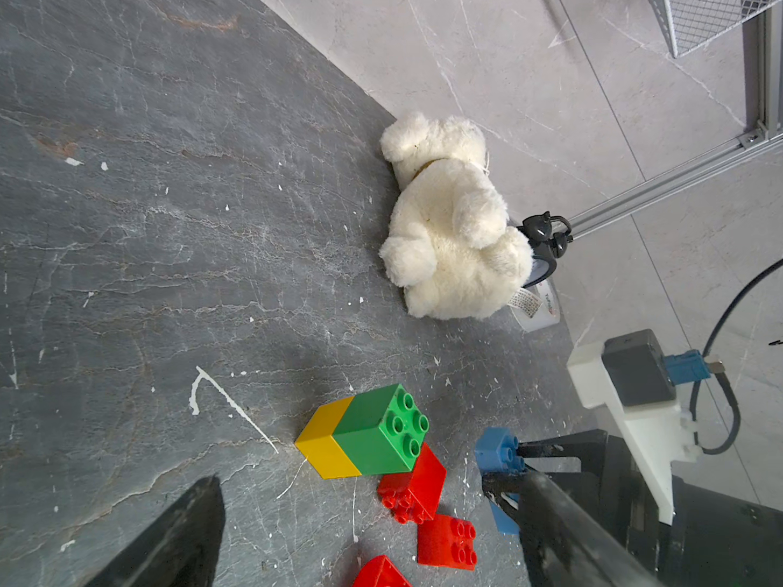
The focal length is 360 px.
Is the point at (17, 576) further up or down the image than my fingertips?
down
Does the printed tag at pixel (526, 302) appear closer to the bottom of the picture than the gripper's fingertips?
no
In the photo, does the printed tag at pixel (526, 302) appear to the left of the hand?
no
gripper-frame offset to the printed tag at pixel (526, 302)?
161 mm right, 87 mm down, 269 mm forward
